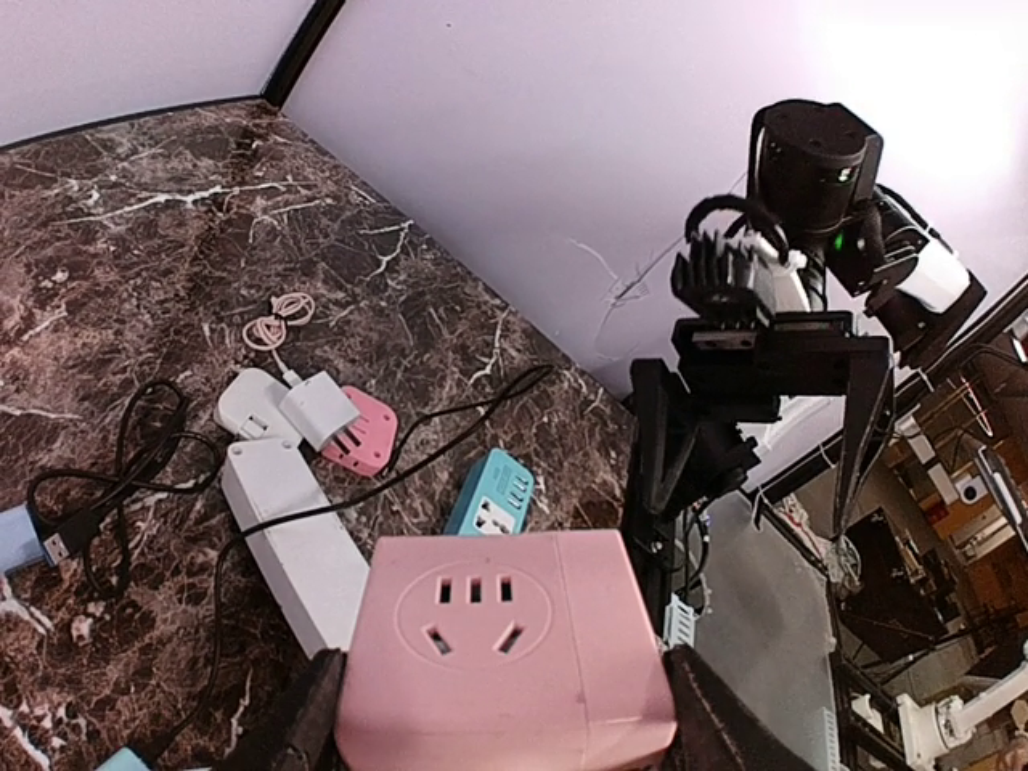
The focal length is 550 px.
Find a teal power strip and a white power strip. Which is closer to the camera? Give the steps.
Teal power strip: pixel (498, 489), depth ≈ 44.5 cm
White power strip: pixel (312, 562), depth ≈ 29.1 cm
Compare the depths: 29.1 < 44.5
Closer: white power strip
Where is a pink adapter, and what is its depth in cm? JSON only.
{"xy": [505, 654], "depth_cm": 9.1}
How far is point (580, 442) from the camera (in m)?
0.629
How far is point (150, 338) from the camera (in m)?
0.345
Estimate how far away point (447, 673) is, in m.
0.087
